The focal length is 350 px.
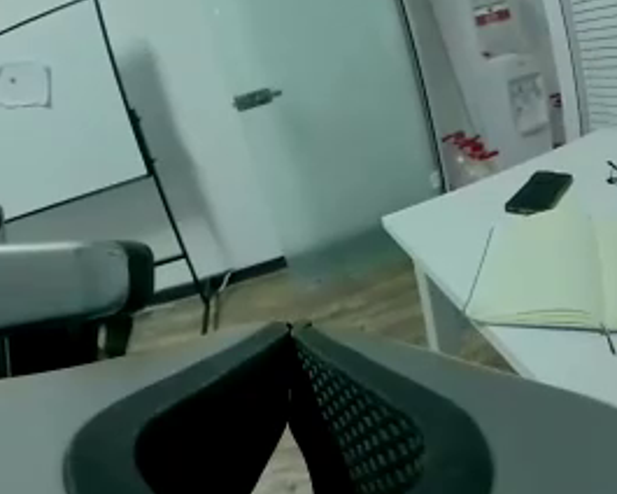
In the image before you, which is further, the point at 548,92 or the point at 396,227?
the point at 548,92

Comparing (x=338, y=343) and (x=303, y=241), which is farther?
(x=303, y=241)

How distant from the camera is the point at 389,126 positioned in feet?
5.26

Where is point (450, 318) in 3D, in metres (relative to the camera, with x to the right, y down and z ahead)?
(0.275, 0.146, 0.686)

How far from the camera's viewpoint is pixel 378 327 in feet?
5.07

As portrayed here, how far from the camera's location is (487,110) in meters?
1.81

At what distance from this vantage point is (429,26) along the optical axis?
5.327 ft

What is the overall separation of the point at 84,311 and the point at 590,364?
37.2 cm

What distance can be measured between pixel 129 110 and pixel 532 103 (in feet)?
6.82

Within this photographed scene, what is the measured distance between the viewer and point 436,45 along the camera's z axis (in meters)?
1.67

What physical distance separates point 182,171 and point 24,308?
1.86 m

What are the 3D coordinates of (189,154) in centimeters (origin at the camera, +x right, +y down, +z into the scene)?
(-63.9, -47.2, 177.5)

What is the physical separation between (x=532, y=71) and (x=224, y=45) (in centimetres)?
163.3

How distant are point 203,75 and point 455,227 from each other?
155.2cm

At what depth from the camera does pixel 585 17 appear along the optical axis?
1.884ft

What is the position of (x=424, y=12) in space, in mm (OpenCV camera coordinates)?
(665, -1242, 1587)

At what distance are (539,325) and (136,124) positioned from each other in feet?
5.24

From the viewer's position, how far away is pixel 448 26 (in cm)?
163.2

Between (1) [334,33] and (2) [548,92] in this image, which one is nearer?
(1) [334,33]

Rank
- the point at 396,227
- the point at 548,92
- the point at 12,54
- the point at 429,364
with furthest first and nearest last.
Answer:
the point at 548,92, the point at 12,54, the point at 396,227, the point at 429,364

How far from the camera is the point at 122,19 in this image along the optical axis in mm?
1410

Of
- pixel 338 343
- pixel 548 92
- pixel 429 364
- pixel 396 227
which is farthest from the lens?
pixel 548 92

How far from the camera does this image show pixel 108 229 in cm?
182.0
